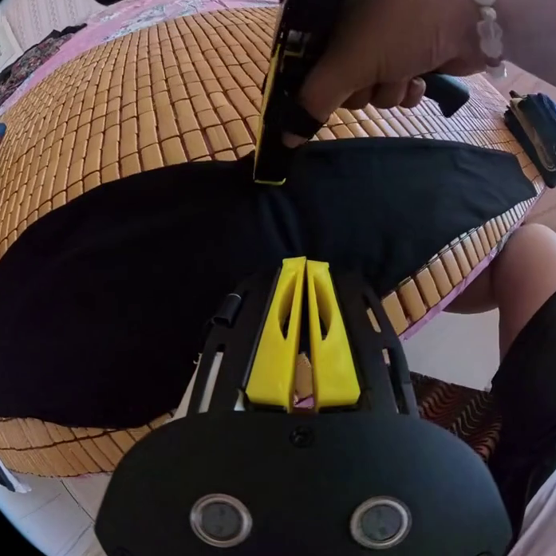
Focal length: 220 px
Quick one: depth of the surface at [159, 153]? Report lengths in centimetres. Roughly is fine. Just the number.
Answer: 20
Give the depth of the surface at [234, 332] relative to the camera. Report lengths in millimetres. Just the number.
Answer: 83
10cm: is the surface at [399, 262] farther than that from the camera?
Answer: yep
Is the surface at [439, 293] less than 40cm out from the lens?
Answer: yep
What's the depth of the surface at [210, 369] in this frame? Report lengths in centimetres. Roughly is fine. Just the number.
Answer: 7
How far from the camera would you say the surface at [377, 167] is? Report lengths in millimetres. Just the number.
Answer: 209
